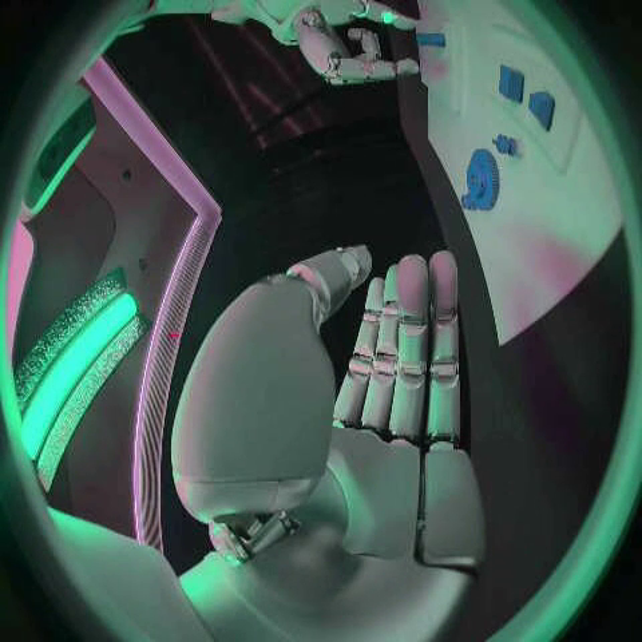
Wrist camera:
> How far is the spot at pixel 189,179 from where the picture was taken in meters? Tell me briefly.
The distance from the camera to the spot at pixel 189,179 is 1.3 m.
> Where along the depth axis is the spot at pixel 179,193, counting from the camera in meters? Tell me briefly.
The distance from the camera to the spot at pixel 179,193 is 1.2 m.
